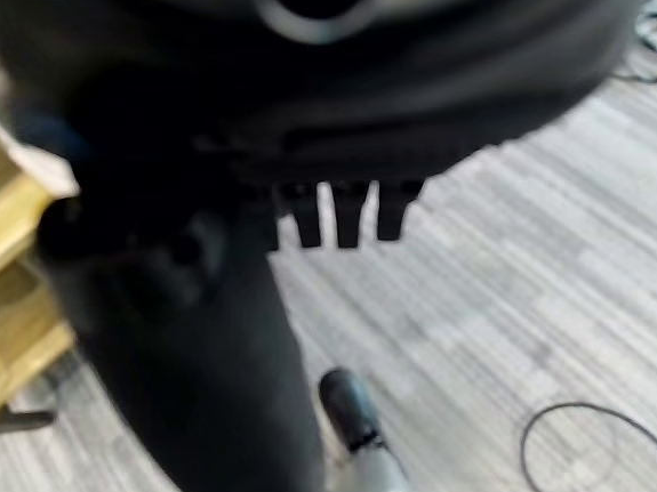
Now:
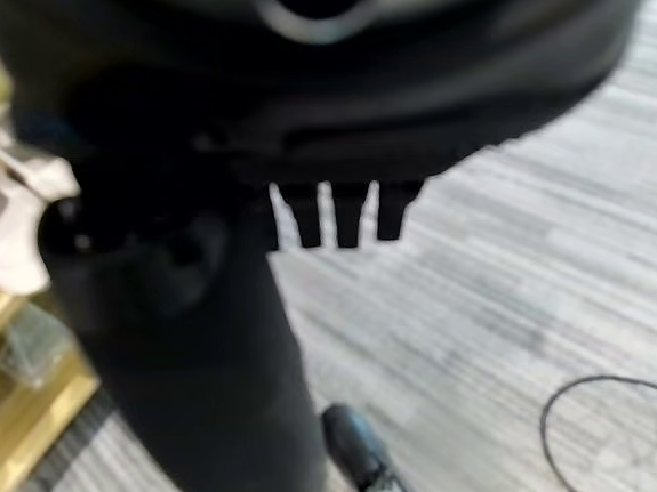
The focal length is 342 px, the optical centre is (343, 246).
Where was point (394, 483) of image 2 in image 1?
[383, 449]
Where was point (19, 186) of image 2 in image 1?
hidden
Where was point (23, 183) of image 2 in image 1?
hidden
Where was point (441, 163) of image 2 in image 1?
on the gripper
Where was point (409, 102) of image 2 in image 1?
on the gripper
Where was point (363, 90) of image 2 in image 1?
on the gripper
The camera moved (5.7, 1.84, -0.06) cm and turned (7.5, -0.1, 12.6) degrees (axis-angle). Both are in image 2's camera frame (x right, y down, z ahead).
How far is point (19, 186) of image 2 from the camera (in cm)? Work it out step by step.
Match in image 1: hidden, so can't triangulate
Estimated depth ≈ 37.6 cm
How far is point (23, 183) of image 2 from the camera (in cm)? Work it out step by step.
Match in image 1: hidden, so can't triangulate
Estimated depth ≈ 37.5 cm
